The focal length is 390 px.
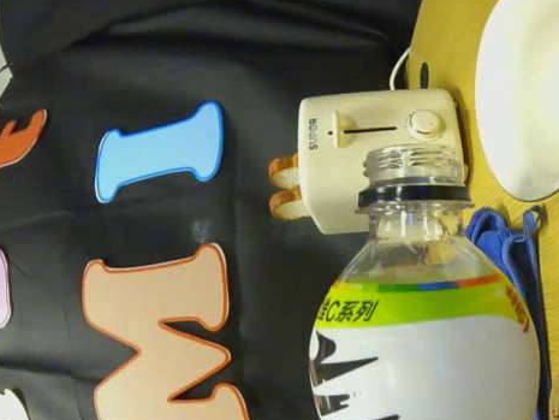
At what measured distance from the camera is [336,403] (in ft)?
0.273

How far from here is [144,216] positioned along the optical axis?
738mm

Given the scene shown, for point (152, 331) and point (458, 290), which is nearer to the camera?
point (458, 290)

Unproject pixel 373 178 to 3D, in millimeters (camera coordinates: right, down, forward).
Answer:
(27, -11, 112)

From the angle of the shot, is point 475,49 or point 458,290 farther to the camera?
point 475,49

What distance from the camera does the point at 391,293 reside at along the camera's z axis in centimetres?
8.6

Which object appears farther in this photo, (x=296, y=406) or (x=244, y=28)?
(x=244, y=28)

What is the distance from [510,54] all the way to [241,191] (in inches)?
23.79

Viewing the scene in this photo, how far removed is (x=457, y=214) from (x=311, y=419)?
1.982ft

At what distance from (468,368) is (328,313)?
3.8cm

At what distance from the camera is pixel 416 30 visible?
57.2cm

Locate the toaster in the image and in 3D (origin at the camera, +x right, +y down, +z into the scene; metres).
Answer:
(338, 175), at (0.056, -0.038, 0.374)

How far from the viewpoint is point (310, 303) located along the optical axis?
0.627 m

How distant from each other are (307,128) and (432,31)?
0.900 ft

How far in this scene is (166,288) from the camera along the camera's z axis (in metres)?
0.675

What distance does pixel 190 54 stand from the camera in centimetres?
81.4

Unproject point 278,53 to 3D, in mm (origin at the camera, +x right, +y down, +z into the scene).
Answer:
(-34, -371, 770)

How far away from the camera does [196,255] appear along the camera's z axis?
2.265ft
